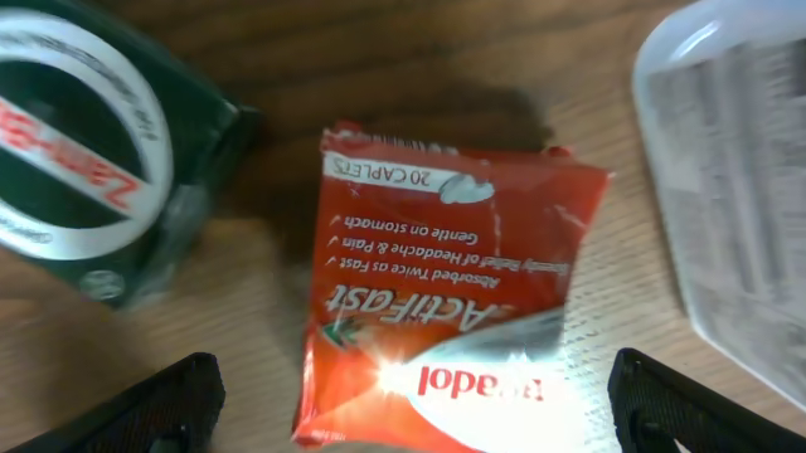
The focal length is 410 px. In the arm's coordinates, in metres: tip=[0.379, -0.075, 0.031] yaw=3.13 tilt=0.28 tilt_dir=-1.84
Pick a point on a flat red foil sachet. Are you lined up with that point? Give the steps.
Flat red foil sachet: pixel (440, 290)
Spot straight below the gripper: (400, 359)
Error right in the picture ≈ 0.009 m
Error up in the picture ≈ 0.018 m
Picture right, in the arm's axes = (cos(yaw), sin(yaw)) = (cos(3.13), sin(3.13)) = (-1.000, 0.012)
Picture up, in the arm's axes = (-sin(yaw), cos(yaw)) = (-0.012, -1.000)
Move = error right × picture right + error up × picture up = 0.009 × (-1.000, 0.012) + 0.018 × (-0.012, -1.000) = (-0.009, -0.018) m
Target = tip + move = (0.379, -0.075) + (-0.009, -0.018) = (0.370, -0.093) m
Distance to move = √((-0.009)² + (-0.018)²) = 0.02012 m
Lined up (within 0.02 m)? 0.02012 ≥ 0.02, so no
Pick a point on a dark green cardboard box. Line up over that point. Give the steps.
Dark green cardboard box: pixel (113, 150)
Spot straight below the gripper: (400, 359)
Error right in the picture ≈ -0.067 m
Error up in the picture ≈ 0.050 m
Picture right, in the arm's axes = (cos(yaw), sin(yaw)) = (cos(3.13), sin(3.13)) = (-1.000, 0.012)
Picture up, in the arm's axes = (-sin(yaw), cos(yaw)) = (-0.012, -1.000)
Move = error right × picture right + error up × picture up = -0.067 × (-1.000, 0.012) + 0.050 × (-0.012, -1.000) = (0.066, -0.051) m
Target = tip + move = (0.379, -0.075) + (0.066, -0.051) = (0.445, -0.126) m
Distance to move = √(0.066² + (-0.051)²) = 0.083 m
Lined up before moving (within 0.02 m)? 0.083 ≥ 0.02, so no
